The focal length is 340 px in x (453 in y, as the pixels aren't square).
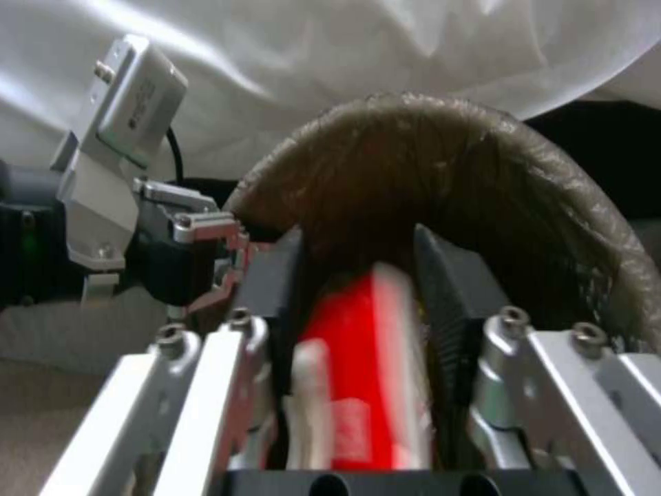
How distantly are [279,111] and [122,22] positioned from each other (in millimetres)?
134

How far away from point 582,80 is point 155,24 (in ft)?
1.260

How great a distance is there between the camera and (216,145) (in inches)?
14.42

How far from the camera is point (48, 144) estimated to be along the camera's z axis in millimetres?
337

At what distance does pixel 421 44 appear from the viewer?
286mm

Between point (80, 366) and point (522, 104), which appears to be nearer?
point (522, 104)

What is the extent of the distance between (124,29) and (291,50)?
0.134m

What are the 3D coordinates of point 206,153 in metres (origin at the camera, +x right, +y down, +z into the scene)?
(-0.137, -0.080, 0.373)

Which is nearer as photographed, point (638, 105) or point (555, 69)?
point (555, 69)

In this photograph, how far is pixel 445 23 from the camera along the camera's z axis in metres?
0.277

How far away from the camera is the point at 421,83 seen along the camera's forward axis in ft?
0.996

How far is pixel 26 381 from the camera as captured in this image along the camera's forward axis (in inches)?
20.47

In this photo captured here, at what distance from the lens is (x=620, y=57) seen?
30.0 centimetres

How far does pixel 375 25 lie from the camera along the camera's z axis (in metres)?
0.277

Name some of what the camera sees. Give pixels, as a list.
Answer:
- blurred red-and-white wrapper [358, 373]
- bin [523, 207]

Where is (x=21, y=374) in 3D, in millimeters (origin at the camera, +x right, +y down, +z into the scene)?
(-487, 148, 530)

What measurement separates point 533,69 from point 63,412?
0.670m

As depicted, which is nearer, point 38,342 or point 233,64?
point 233,64
